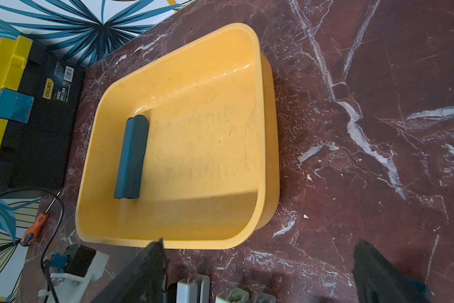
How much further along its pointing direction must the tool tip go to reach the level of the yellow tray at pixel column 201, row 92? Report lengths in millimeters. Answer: about 314 mm
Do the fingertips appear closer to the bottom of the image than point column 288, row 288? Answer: no
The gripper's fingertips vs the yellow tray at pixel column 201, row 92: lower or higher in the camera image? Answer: lower
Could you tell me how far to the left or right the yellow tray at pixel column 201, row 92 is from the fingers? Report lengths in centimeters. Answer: left: 9.8 cm
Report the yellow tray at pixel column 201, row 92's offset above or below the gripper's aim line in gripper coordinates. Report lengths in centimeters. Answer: down: 5.1 cm
